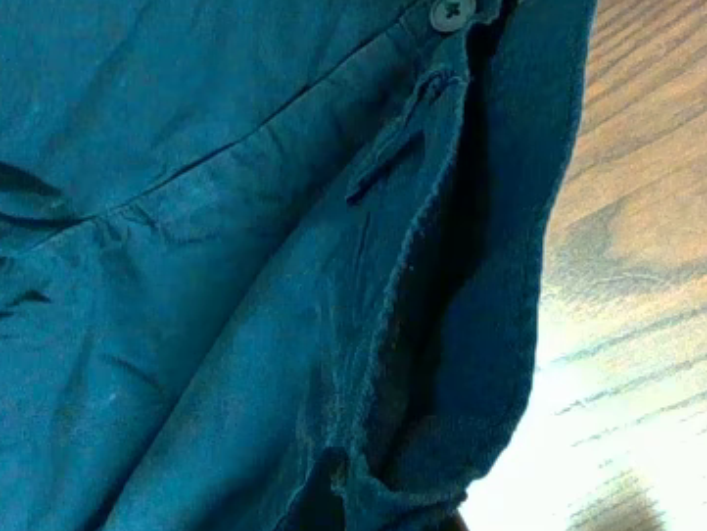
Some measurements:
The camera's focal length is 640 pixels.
Q1. Measure how far the spot at pixel x=670, y=40 and the button at x=451, y=6 are from each other. I need it in inches. Return JSON.
A1. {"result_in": 3.5}

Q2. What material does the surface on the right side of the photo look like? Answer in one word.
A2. Wood

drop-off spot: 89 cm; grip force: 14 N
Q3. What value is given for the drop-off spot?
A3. The drop-off spot is given as 89 cm.

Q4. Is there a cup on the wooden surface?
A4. No, there is no cup in view.

Q5. How far from the camera would you say the spot at pixel x=232, y=514 is in inches? Return JSON.
A5. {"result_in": 12.4}

Q6. What's the distance to the button at x=451, y=6 from the camera position in inches? Return JSON.
A6. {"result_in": 10.2}

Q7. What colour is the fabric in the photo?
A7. The fabric is dark teal blue.

